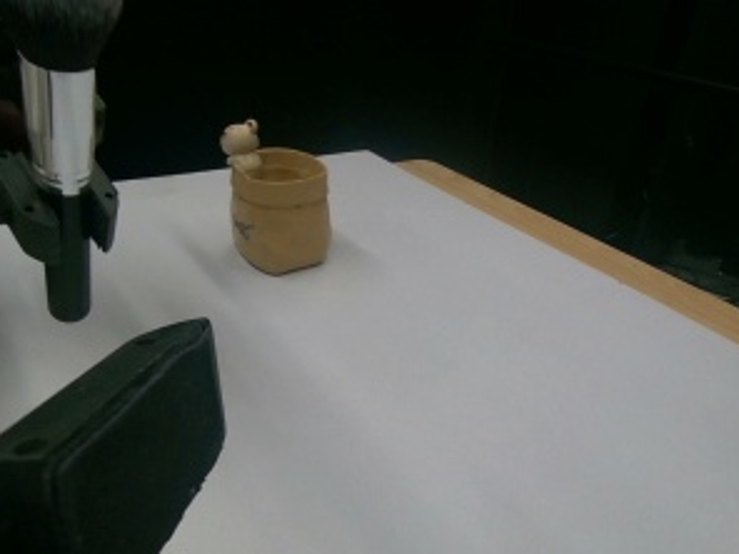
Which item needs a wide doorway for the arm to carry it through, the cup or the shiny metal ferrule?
the cup

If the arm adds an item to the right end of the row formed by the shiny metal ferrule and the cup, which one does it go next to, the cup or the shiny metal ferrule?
the cup

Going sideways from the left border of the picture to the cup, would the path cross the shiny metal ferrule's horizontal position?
yes

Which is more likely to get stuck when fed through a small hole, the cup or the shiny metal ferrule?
the cup

